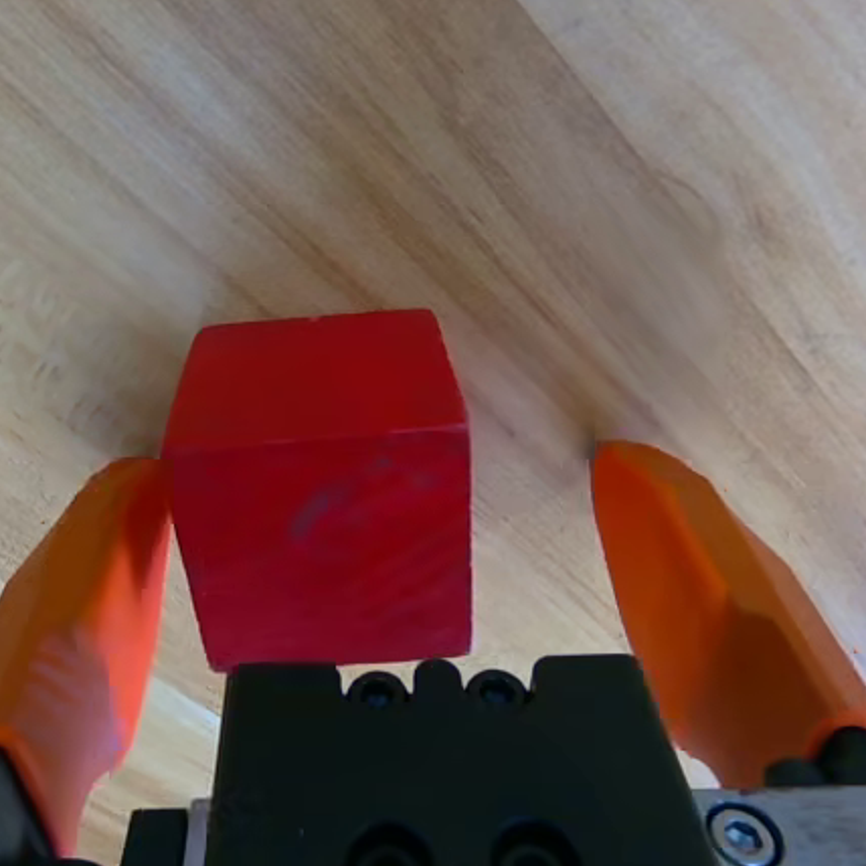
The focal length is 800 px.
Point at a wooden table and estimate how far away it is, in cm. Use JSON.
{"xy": [701, 124], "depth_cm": 12.0}
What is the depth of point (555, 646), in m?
0.173
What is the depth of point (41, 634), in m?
0.094
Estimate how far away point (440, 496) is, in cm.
10.5
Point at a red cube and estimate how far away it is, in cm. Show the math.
Pixel: (320, 490)
Edge pixels: (169, 502), (470, 481)
Size in the image = sqrt((470 - 169)**2 + (502 - 481)**2) = 302 px
Physical size ~ 3.9 cm
Distance = focal length * physical size / size in the image = 800 * 3.9 / 302 = 10.3 cm
